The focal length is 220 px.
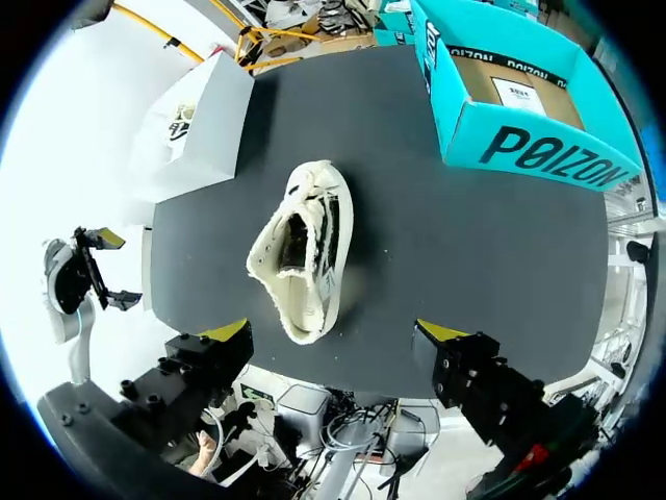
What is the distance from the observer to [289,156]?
0.365 meters

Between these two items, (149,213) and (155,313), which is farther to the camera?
(149,213)

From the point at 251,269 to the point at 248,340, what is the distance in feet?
0.584

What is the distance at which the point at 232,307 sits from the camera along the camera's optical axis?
0.391 m

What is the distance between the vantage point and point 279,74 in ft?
1.288

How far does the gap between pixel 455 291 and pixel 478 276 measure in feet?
0.134

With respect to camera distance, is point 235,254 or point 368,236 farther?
point 235,254

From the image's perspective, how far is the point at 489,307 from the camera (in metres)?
0.254

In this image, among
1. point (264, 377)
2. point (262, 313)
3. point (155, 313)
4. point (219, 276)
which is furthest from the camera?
point (264, 377)

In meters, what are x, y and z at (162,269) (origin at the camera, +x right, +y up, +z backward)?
(-0.492, -0.061, -0.488)

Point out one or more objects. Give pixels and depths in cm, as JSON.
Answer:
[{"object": "tongue", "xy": [314, 203], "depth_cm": 26.9}]

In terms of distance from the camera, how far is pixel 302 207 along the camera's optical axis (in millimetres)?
259

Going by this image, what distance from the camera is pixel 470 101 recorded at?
13.5 cm

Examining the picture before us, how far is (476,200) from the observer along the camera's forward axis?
0.875ft

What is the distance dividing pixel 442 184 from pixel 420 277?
13.9cm

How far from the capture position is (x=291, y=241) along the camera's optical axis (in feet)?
0.974

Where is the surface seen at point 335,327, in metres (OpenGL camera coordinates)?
(0.002, -0.123, -0.325)

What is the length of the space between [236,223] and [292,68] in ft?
1.270
